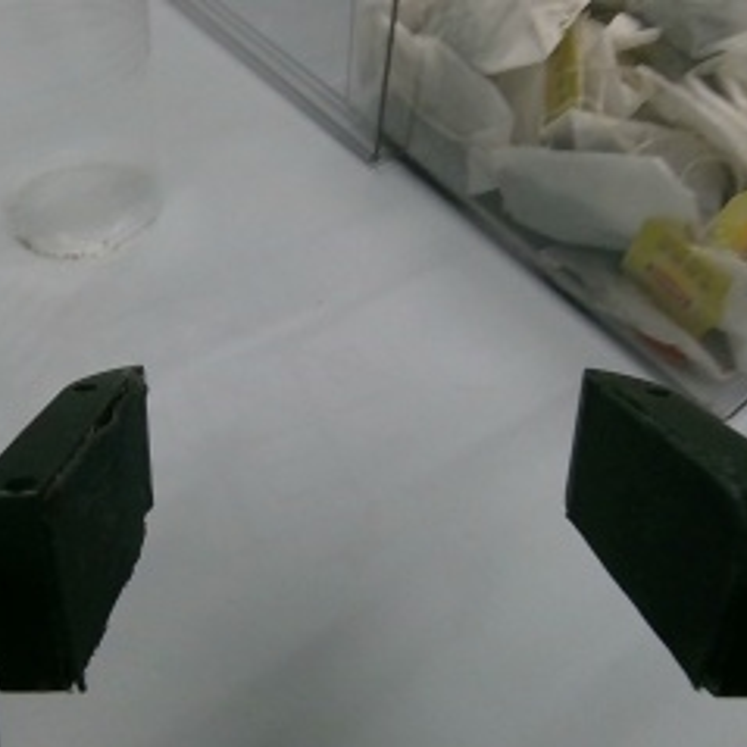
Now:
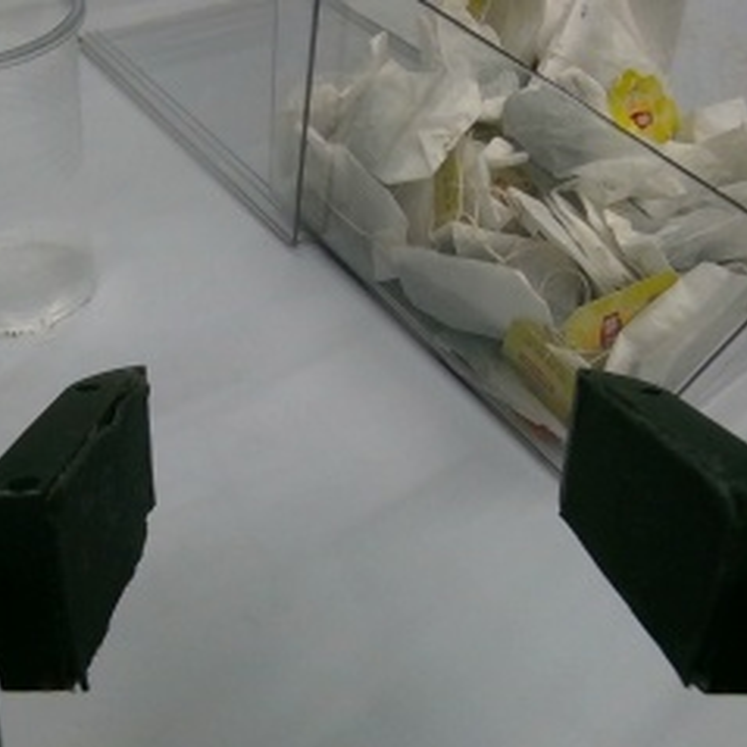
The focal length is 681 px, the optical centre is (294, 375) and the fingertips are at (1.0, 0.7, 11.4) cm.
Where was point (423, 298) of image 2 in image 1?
[528, 208]
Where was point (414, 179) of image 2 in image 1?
[523, 65]
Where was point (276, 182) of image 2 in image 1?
[354, 94]
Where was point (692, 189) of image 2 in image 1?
out of view
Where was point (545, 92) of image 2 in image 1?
out of view
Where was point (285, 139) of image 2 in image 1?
[368, 38]
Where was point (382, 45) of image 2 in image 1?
out of view
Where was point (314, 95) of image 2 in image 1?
out of view
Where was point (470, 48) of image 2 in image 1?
out of view
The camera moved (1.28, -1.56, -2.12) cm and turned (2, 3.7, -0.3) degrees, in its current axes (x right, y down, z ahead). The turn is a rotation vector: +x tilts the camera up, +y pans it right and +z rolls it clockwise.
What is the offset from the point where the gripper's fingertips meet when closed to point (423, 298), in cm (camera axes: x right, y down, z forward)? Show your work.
Same point in image 1: (528, 208)
Lens distortion: small
With the camera's turn undone = (528, 208) rotated by (-2, -3.7, 0.3) degrees = (479, 237)
Disparity in y = 237 - 298 = -61 px
Pixels from centre = 237 - 375 = -138 px
Depth = (focal length * move down - pixels from centre * move ahead) / disparity = (681 * (-1.56) - (-138) * (-2.12)) / (-61) = (-1062.36 - 292.56) / (-61) = -1354.92 / (-61) = 22.2 cm
Right of the camera = (x - centre x) * depth / focal length = (423 - 294) * 22.2 / 681 = 4.2 cm
Down from the camera = (y - centre y) * depth / focal length = (298 - 375) * 22.2 / 681 = -2.5 cm
Offset = (right, down, depth) - fingertips = (4.2, -2.5, 22.2) - (1.0, 0.7, 11.4) = (3.2, -3.2, 10.8) cm
Would the fingertips close on that exact spot? no
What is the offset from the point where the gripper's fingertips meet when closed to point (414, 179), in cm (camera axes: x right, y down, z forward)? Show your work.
Same point in image 1: (523, 65)
Lens distortion: small
With the camera's turn undone = (523, 65) rotated by (-2, -3.7, 0.3) degrees = (474, 100)
Disparity in y = 100 - 179 = -79 px
Pixels from centre = 100 - 375 = -275 px
Depth = (focal length * move down - pixels from centre * move ahead) / disparity = (681 * (-1.56) - (-275) * (-2.12)) / (-79) = (-1062.36 - 583) / (-79) = -1645.36 / (-79) = 20.8 cm
Right of the camera = (x - centre x) * depth / focal length = (414 - 294) * 20.8 / 681 = 3.7 cm
Down from the camera = (y - centre y) * depth / focal length = (179 - 375) * 20.8 / 681 = -6.0 cm
Offset = (right, down, depth) - fingertips = (3.7, -6.0, 20.8) - (1.0, 0.7, 11.4) = (2.7, -6.7, 9.4) cm
Would the fingertips close on that exact spot? no
